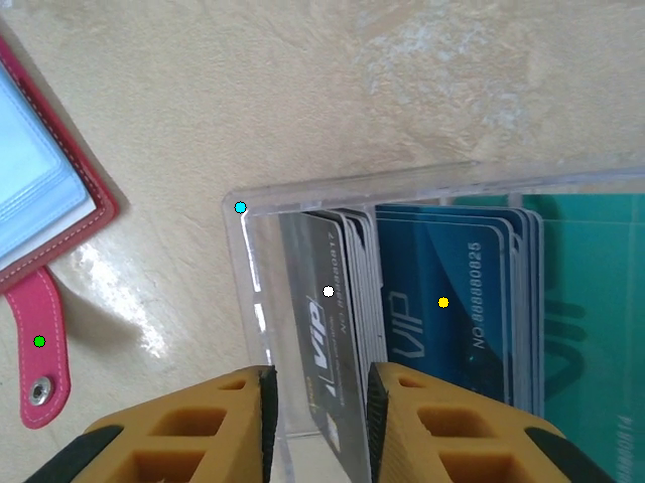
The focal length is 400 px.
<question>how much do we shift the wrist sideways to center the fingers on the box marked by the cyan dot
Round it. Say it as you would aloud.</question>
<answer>Three centimetres to the left</answer>
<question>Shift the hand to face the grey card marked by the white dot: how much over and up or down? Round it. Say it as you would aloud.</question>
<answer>Zero centimetres to the right and one centimetre up</answer>
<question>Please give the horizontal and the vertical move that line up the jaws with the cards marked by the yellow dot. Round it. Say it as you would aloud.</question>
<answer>Three centimetres to the right and one centimetre up</answer>
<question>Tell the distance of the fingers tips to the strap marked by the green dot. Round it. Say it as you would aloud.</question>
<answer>Twelve centimetres</answer>
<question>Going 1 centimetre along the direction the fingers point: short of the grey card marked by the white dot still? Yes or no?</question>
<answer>Yes</answer>
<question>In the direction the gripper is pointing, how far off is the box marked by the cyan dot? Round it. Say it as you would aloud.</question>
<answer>Seven centimetres</answer>
